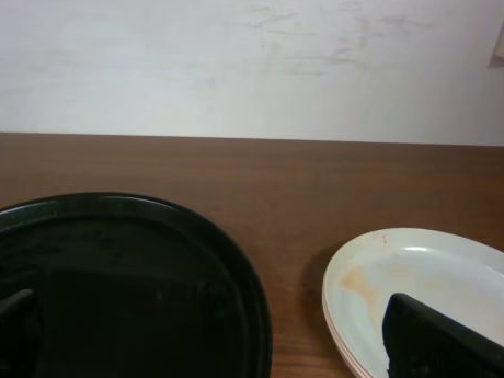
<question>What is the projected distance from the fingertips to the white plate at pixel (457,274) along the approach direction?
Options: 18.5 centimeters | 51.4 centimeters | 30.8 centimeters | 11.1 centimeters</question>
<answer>18.5 centimeters</answer>
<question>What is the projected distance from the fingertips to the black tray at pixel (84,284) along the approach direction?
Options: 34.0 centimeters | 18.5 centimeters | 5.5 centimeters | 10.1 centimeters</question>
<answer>18.5 centimeters</answer>
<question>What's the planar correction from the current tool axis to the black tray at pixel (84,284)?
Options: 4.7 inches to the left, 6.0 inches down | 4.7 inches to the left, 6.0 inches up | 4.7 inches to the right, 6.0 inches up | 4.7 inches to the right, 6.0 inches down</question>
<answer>4.7 inches to the left, 6.0 inches down</answer>
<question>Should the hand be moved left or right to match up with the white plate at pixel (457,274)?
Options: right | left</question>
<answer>right</answer>
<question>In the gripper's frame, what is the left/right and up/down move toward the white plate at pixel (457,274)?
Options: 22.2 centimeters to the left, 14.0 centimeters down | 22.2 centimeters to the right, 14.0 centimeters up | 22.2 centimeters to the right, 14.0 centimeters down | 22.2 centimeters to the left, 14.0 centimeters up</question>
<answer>22.2 centimeters to the right, 14.0 centimeters down</answer>
